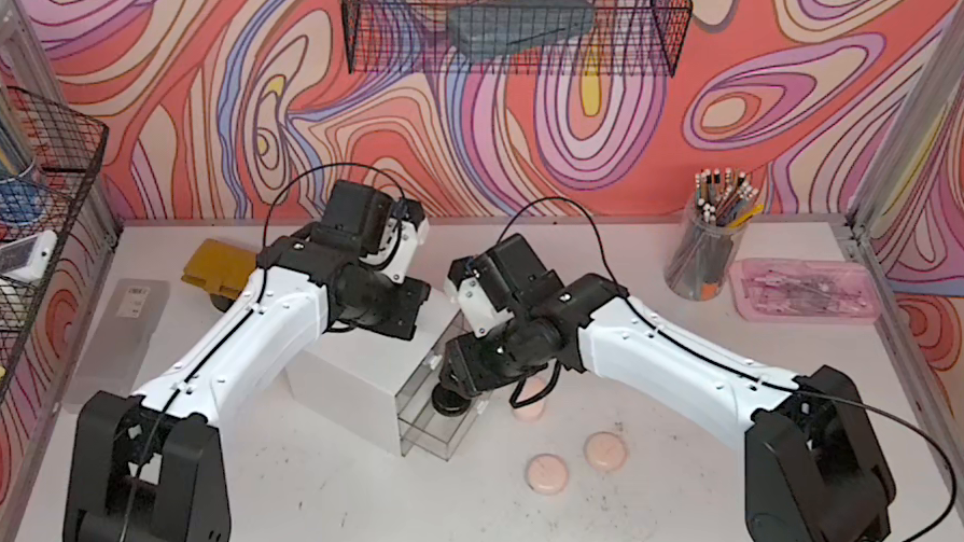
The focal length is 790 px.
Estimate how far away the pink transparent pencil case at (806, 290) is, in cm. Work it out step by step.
Endpoints: (732, 290), (880, 290)
Real size ≈ 22.7 cm
Size in the image = 880 − 732 = 148 px
Distance = focal length × real size / size in the image = 790 × 22.7 / 148 = 121.2 cm
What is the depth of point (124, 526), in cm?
46.1
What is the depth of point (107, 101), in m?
1.09
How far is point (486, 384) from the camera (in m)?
0.84
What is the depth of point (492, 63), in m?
1.07
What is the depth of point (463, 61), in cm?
107.2
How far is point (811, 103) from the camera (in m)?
1.12
